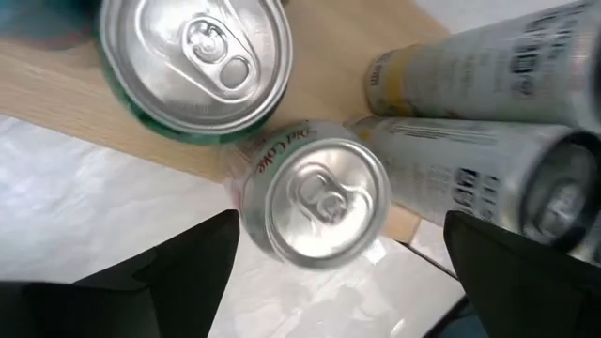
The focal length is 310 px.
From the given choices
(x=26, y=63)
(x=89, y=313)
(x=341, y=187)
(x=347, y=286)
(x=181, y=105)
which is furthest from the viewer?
(x=347, y=286)

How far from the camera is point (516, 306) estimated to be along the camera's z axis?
72mm

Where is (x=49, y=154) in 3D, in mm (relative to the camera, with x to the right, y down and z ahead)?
(-179, -12, 212)

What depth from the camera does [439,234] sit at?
376 mm

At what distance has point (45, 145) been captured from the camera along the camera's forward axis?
8.28 inches

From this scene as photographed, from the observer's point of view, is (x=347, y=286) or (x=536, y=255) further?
(x=347, y=286)

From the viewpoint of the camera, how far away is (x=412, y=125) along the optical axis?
0.183m

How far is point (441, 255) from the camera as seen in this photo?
38.6 cm

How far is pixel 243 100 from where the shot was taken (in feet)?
0.331

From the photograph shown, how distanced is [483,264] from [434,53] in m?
0.154

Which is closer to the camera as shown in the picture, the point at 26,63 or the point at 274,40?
the point at 274,40

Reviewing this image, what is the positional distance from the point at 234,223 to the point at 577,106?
141 millimetres

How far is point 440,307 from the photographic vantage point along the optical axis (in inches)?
16.05

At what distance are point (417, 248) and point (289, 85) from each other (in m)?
0.261

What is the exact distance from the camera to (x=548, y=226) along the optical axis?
11.8 centimetres

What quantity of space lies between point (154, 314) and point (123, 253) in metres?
0.219

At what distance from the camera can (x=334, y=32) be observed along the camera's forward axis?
0.221m

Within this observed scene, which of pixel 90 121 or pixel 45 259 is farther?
pixel 45 259

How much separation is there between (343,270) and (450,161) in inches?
8.68

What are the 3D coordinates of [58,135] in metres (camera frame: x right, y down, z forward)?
(-0.173, -0.026, 0.212)

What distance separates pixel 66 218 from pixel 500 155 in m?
0.279

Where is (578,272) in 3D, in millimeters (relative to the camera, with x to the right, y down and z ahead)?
(56, 20, 61)

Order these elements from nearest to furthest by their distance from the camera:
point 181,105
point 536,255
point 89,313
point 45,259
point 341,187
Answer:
1. point 89,313
2. point 536,255
3. point 181,105
4. point 341,187
5. point 45,259
